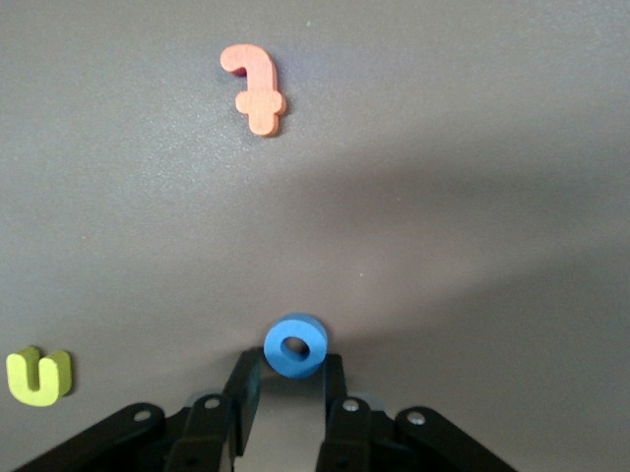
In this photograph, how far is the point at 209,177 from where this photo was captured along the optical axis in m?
0.147

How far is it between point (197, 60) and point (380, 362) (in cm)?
13.6

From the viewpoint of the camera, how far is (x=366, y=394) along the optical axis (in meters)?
0.157

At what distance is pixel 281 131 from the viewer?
0.141 meters

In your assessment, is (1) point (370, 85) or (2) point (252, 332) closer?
(1) point (370, 85)

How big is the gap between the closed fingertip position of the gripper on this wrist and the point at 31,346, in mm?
119

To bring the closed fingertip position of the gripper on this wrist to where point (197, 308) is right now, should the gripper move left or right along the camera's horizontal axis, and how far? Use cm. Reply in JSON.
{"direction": "left", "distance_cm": 3.9}

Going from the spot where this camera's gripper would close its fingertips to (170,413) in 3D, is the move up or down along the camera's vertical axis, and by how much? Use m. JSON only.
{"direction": "down", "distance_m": 0.019}

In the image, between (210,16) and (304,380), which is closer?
(210,16)

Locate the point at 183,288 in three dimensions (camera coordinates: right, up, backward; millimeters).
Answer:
(-55, -21, -157)

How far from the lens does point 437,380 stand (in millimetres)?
153

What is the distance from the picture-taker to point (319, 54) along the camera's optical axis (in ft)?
0.440

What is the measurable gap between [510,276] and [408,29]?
0.317 ft

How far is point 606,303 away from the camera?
14.0cm

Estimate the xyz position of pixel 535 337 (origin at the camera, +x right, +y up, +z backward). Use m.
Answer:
(0.084, -0.039, -0.146)

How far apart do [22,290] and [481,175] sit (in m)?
0.196

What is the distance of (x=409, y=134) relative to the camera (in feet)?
0.447

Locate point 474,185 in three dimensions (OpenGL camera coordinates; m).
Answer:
(0.057, 0.019, -0.137)

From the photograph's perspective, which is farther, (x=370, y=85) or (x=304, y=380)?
(x=304, y=380)

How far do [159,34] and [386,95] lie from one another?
0.086 m

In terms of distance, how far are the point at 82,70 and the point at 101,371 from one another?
0.126 meters

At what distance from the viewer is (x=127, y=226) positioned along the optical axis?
154 millimetres

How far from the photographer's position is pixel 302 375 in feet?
0.498

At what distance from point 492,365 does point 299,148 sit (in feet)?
0.370

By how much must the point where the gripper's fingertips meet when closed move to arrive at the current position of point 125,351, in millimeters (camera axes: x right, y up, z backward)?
(-73, 10, -2)
